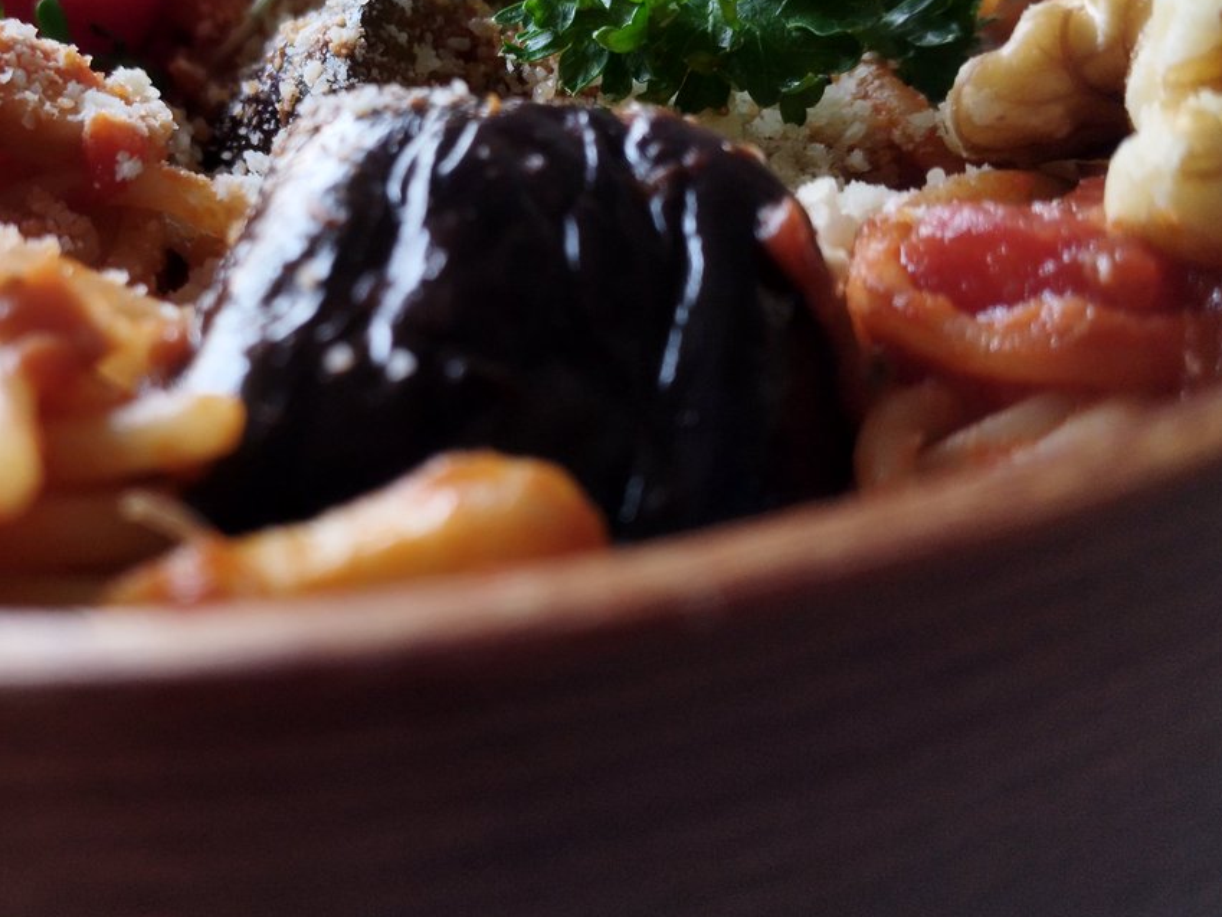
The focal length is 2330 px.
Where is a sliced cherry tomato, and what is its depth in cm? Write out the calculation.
Position in the image: (1022, 292)
Endpoints: (854, 265), (1195, 324)
Span in pixels = sqrt((1195 - 854)^2 + (324 - 265)^2) = 346 px
Real span ≈ 2.3 cm
Distance = focal length * real span / span in pixels = 2330 * 2.3 / 346 = 15.5 cm
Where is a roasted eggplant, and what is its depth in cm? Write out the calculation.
Position in the image: (526, 313)
Endpoints: (215, 291), (847, 333)
Span in pixels = sqrt((847 - 215)^2 + (333 - 291)^2) = 633 px
Real span ≈ 3.8 cm
Distance = focal length * real span / span in pixels = 2330 * 3.8 / 633 = 14.0 cm
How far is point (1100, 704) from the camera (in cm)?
12.3
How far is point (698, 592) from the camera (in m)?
0.11
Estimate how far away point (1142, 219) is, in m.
0.16
